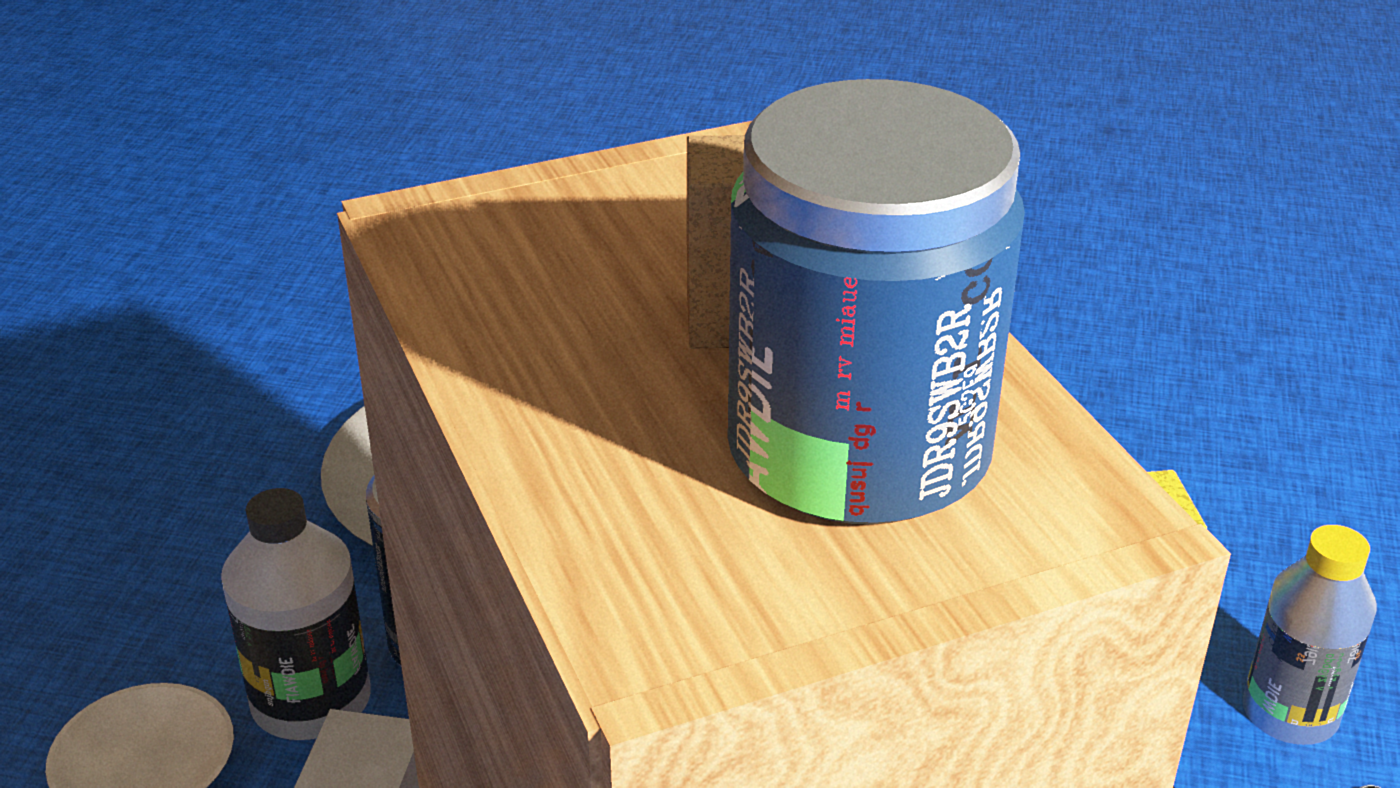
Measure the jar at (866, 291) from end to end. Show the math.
Physical size ≈ 12.8 cm
Edge pixels: (836, 521), (894, 80)
Apparent size = √((894 - 836)² + (521 - 80)²) = 445 px
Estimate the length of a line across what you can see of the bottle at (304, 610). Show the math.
Physical size ≈ 6.7 cm
Edge pixels: (231, 625), (356, 601)
Apparent size = √((356 - 231)² + (625 - 601)²) = 127 px
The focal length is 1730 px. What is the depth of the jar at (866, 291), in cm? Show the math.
Depth = focal length × physical size / apparent size = 1730 × 12.8 / 445 = 49.8 cm
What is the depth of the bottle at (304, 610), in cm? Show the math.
Depth = focal length × physical size / apparent size = 1730 × 6.7 / 127 = 91.3 cm
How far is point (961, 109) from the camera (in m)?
0.486
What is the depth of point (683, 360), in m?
0.577
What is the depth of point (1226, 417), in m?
1.209
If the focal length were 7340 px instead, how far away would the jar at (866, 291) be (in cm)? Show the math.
Depth = focal length × physical size / apparent size = 7340 × 12.8 / 445 = 211.1 cm
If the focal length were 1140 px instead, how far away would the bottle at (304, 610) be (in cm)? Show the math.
Depth = focal length × physical size / apparent size = 1140 × 6.7 / 127 = 60.1 cm
